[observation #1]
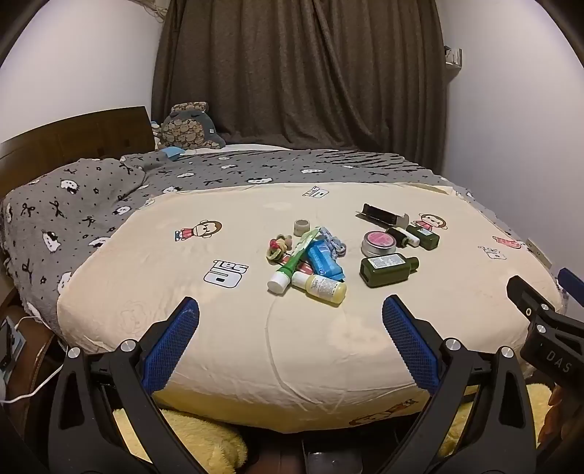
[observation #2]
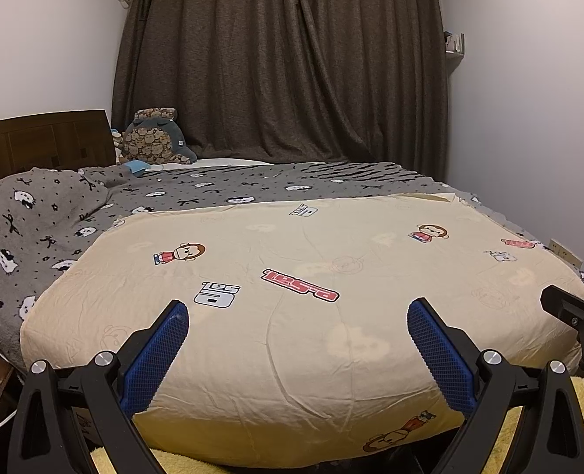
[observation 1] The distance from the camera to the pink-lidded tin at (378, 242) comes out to 39.8 cm.
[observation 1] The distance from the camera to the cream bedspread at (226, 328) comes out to 27.4 cm.
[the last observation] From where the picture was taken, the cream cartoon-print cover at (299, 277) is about 46.7 cm away.
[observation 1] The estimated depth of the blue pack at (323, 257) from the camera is 36.7 cm.
